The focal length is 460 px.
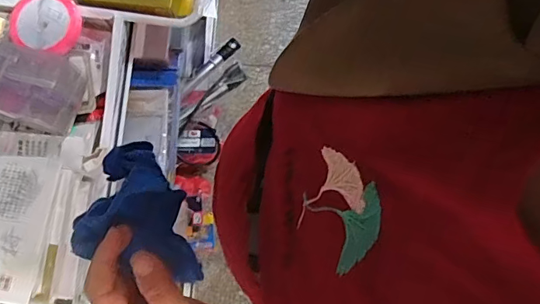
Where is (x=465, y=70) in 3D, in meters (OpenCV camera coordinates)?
(0.080, -0.034, 0.193)

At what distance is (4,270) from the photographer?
1.397 feet

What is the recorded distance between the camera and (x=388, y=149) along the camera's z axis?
0.793 feet

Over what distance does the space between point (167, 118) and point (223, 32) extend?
75.7cm

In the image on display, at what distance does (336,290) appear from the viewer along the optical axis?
25.8 centimetres

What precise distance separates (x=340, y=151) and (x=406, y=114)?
0.171ft

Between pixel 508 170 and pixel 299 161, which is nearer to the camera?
pixel 508 170

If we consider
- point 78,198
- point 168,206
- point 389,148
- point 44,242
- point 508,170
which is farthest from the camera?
point 78,198

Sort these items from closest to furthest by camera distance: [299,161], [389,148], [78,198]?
[389,148]
[299,161]
[78,198]

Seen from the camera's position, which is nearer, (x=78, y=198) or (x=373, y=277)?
(x=373, y=277)

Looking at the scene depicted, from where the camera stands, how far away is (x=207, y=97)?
3.749 ft

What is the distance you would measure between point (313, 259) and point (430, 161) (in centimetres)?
9.7

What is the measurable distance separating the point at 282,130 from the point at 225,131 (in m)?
1.155

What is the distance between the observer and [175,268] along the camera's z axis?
0.346 meters

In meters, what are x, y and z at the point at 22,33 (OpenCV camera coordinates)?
(-0.295, -0.142, 0.531)

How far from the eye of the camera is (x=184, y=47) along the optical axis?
90.6cm

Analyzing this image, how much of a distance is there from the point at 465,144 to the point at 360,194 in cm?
7.3

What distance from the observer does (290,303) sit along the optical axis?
28.7 centimetres

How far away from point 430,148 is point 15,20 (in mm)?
517

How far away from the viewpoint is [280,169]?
1.033ft

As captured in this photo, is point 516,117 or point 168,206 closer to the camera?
point 516,117

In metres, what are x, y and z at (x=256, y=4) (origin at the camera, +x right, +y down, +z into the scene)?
(-0.046, -0.509, 1.575)

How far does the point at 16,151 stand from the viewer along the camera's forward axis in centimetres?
50.6
